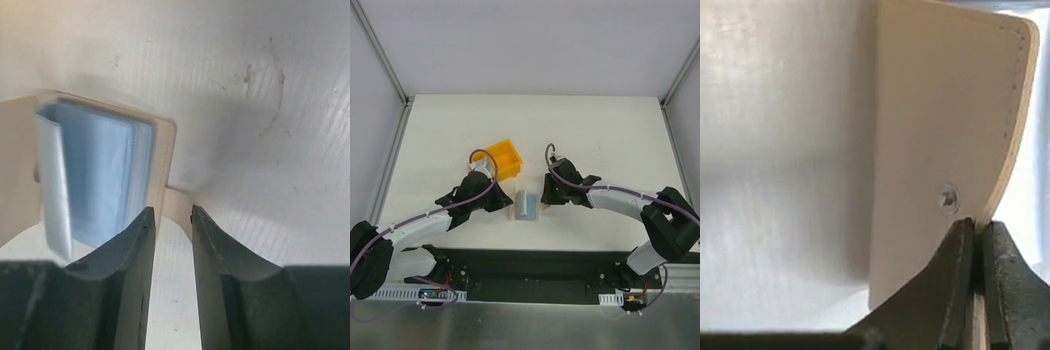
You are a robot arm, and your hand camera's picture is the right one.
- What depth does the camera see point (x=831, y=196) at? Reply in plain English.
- From where the picture was taken, point (x=831, y=196) is about 19.4 centimeters away.
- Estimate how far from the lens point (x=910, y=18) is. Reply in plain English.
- The camera sees point (x=910, y=18) at a depth of 16.9 centimeters.
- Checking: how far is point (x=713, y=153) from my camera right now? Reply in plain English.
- From where the picture was taken, point (x=713, y=153) is about 17.2 centimeters away.
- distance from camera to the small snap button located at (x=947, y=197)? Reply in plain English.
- The small snap button located at (x=947, y=197) lies at roughly 15.9 centimeters from the camera.
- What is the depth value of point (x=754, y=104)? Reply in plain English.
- The camera sees point (x=754, y=104) at a depth of 17.5 centimeters.
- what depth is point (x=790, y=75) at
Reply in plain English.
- The scene depth at point (x=790, y=75) is 17.8 centimeters.
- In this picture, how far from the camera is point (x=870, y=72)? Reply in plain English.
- The scene depth at point (x=870, y=72) is 19.0 centimeters.
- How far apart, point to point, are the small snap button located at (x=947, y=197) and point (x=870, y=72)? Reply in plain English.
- Going straight from the small snap button located at (x=947, y=197) to point (x=870, y=72) covers 5.5 centimeters.
